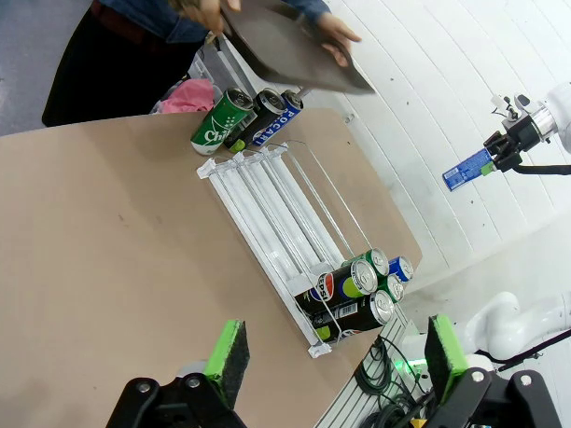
the spot at pixel (424,397)/the spot at pixel (46,307) closer to camera	the spot at pixel (46,307)
nearer item, the spot at pixel (174,315) vs the spot at pixel (472,103)	the spot at pixel (174,315)
closest to lens, the spot at pixel (139,301) or the spot at pixel (162,226)	the spot at pixel (139,301)
